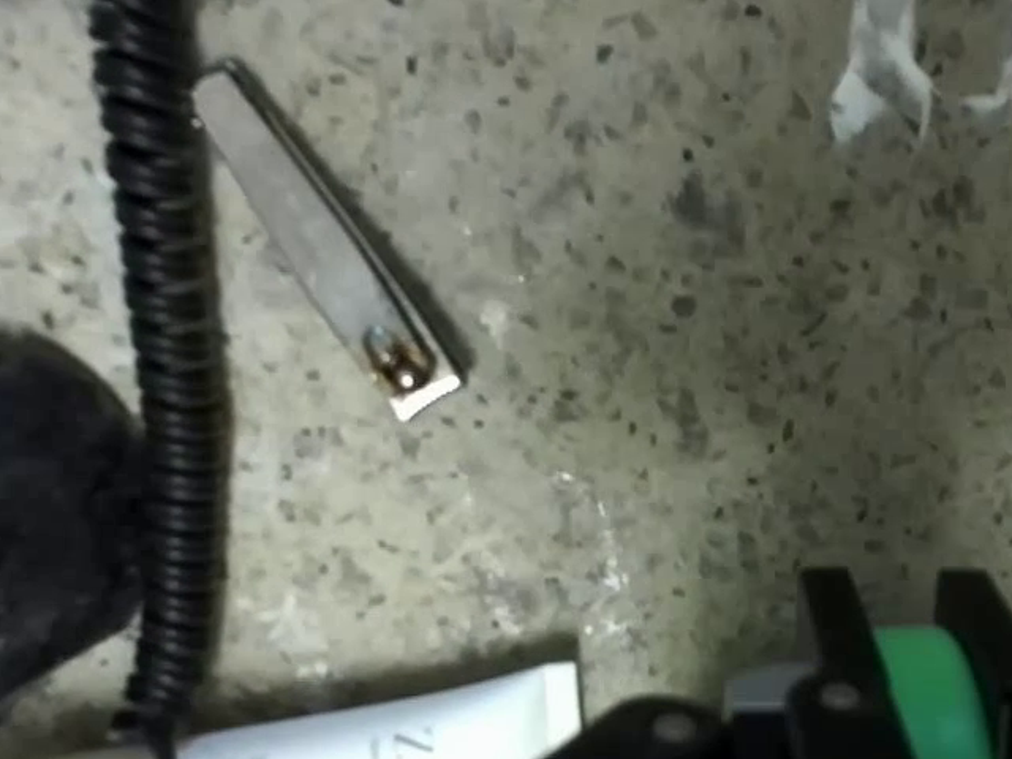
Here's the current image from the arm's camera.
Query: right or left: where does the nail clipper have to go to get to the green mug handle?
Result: right
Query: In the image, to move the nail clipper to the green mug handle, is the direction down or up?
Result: down
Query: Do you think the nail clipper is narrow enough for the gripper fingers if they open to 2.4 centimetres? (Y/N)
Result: Y
